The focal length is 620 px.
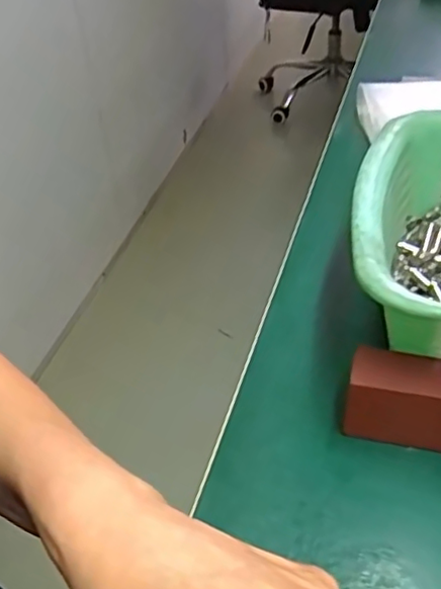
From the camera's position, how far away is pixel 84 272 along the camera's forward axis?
87.16 inches

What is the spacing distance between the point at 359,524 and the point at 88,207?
1968 mm

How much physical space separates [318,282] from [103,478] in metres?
0.213

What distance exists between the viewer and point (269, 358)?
0.333 meters

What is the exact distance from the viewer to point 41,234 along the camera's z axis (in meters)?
2.205

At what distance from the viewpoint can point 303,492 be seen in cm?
27.5

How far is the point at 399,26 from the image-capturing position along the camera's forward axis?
111.2 centimetres

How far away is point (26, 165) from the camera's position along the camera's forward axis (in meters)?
2.106

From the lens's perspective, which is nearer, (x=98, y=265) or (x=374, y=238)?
(x=374, y=238)

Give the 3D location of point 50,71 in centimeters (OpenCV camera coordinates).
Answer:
(-48.3, -62.2, 191.1)

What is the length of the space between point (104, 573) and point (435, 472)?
6.65 inches

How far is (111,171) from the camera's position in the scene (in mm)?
2068

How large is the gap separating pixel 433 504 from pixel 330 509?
47 mm

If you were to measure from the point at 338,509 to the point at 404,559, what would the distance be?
35 millimetres

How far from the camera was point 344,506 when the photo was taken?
270 mm

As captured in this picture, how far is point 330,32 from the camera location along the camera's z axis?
8.603ft

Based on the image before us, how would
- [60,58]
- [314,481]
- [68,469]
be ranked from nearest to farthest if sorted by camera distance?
[68,469], [314,481], [60,58]

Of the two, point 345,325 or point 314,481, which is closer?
point 314,481

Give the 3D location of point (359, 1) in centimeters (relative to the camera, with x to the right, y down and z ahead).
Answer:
(50.7, -102.9, 236.3)

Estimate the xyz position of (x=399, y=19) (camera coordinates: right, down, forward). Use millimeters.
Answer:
(305, -454, 1104)

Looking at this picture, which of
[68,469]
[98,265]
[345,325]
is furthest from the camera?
[98,265]

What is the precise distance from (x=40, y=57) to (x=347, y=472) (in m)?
1.900
